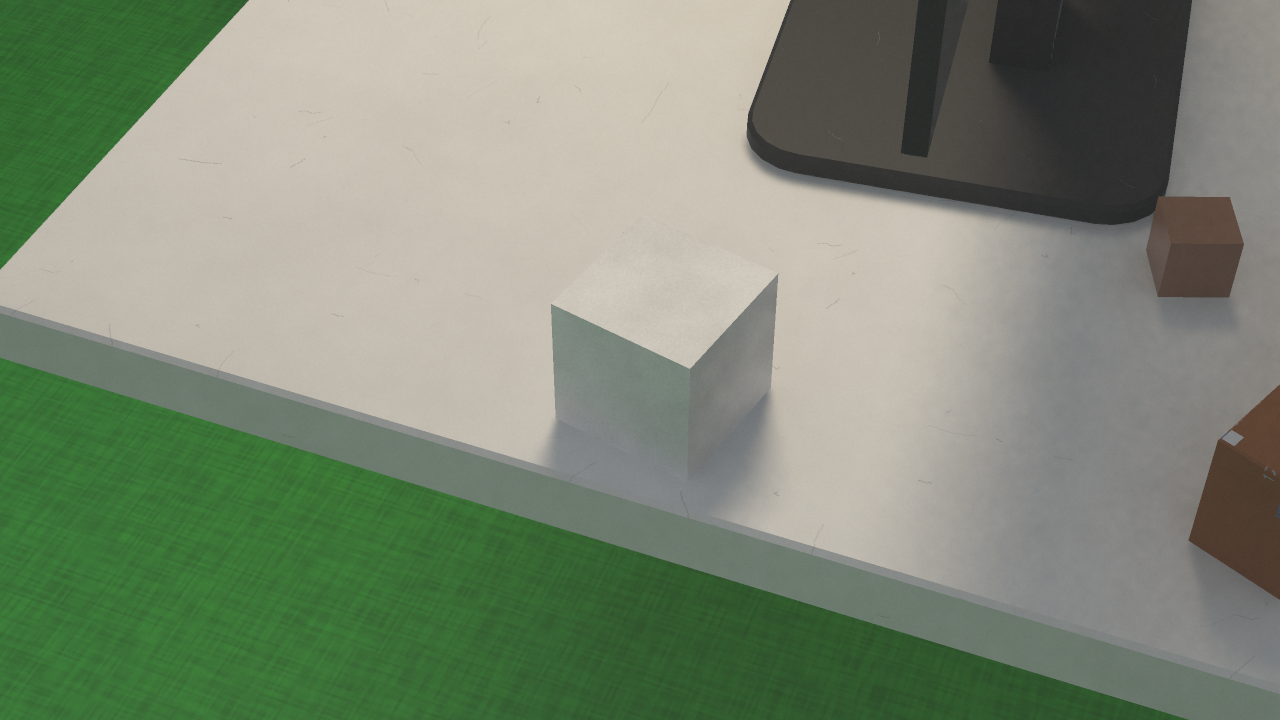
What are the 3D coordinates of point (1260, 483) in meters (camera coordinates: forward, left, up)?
(0.638, -0.196, -0.039)

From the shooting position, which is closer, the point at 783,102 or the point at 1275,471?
the point at 1275,471

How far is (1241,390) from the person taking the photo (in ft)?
2.388

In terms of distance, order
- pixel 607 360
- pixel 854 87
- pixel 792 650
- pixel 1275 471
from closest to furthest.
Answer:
1. pixel 1275 471
2. pixel 607 360
3. pixel 854 87
4. pixel 792 650

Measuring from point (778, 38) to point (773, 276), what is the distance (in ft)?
0.680

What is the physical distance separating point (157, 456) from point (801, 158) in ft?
4.075

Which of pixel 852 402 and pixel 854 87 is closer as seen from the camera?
pixel 852 402

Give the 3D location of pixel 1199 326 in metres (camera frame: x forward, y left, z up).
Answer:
(0.751, -0.208, 0.012)

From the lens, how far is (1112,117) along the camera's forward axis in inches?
32.46

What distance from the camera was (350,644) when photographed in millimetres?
1763

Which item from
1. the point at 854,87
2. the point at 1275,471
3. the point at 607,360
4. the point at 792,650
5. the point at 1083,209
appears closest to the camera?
the point at 1275,471

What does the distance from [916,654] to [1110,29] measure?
3.193ft

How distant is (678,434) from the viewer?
0.682 meters

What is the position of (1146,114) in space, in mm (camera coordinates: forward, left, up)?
(826, -207, 100)

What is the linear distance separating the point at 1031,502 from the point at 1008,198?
0.500 feet

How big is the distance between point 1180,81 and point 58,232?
46.0cm

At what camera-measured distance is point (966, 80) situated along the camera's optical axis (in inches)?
33.16

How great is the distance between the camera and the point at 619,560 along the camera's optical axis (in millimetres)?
1831

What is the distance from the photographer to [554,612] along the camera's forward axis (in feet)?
5.867

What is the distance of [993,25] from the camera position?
87.0 centimetres

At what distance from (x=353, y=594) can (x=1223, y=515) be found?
1.238 meters

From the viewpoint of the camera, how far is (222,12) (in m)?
2.437
